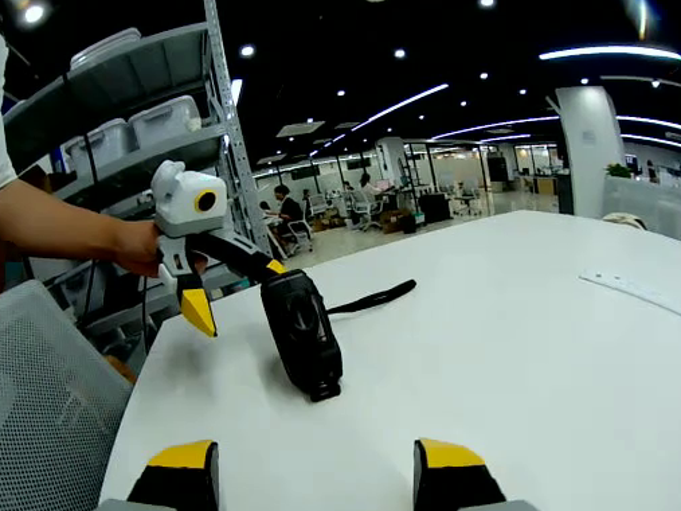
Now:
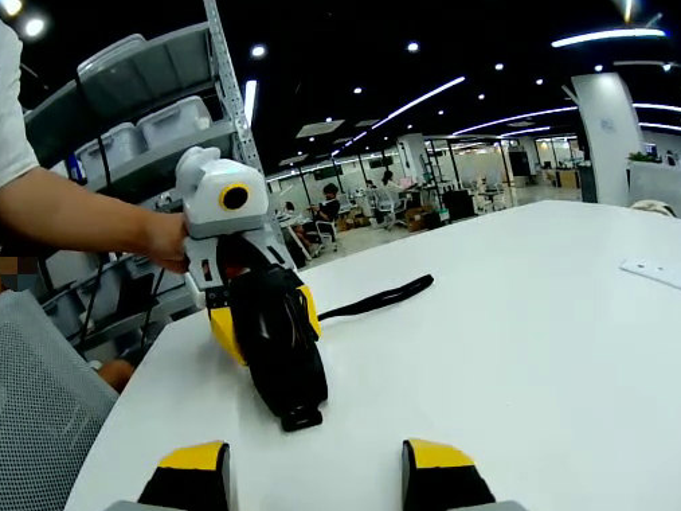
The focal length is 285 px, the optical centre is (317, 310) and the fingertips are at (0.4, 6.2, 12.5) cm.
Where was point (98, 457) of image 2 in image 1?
[121, 445]
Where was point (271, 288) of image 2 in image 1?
[299, 291]
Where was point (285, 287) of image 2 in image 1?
[309, 289]
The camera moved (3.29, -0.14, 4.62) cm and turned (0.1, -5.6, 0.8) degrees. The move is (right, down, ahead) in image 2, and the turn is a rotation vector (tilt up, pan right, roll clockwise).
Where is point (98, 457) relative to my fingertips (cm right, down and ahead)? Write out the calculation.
In image 1: (121, 445)
Lens distortion: too large to triangulate
Depth by eye ~ 16.0 cm
Right of the camera ~ -18.2 cm
Down from the camera ~ 12.3 cm
From the fingertips = (right, down, depth) - fingertips = (-18.2, 12.3, 16.0) - (0.4, 6.2, 12.5) = (-18.6, 6.1, 3.5) cm
Between the fingers? no
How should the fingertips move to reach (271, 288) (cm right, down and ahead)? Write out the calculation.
In image 1: (299, 291)
Lens distortion: small
Corrected for the turn = (299, 291) rotated by (-0.1, 5.6, -0.8) degrees = (327, 292)
Shift in x = 327 - 271 = 56 px
Pixels from centre = 327 - 317 = 10 px
Depth = (focal length * move right - pixels from centre * move ahead) / shift = (285 * 3.29 - 10 * 4.62) / 56 = (937.65 - 46.2) / 56 = 891.45 / 56 = 15.9 cm
Right of the camera = (x - centre x) * depth / focal length = (271 - 317) * 15.9 / 285 = -2.6 cm
Down from the camera = (y - centre y) * depth / focal length = (288 - 310) * 15.9 / 285 = -1.2 cm
From the fingertips = (right, down, depth) - fingertips = (-2.6, -1.2, 15.9) - (0.4, 6.2, 12.5) = (-3.0, -7.4, 3.4) cm
Between the fingers? no
